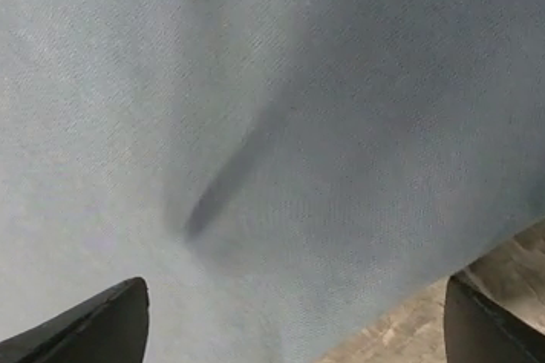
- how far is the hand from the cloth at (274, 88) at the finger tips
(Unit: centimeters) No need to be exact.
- approximately 5 centimeters
